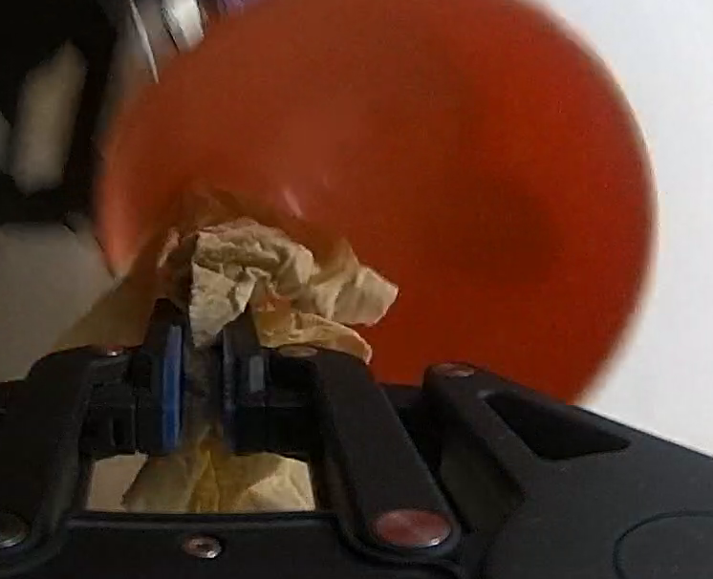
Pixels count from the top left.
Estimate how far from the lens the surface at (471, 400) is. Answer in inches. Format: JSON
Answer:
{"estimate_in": 3.5}
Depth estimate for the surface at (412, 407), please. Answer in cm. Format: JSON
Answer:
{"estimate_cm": 9.5}
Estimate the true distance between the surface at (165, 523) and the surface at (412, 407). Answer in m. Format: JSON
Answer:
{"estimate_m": 0.042}
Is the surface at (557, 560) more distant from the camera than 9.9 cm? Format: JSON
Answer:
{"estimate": false}
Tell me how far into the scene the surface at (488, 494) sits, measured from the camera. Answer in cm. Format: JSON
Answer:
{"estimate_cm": 7.3}
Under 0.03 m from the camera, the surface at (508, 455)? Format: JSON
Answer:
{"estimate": false}
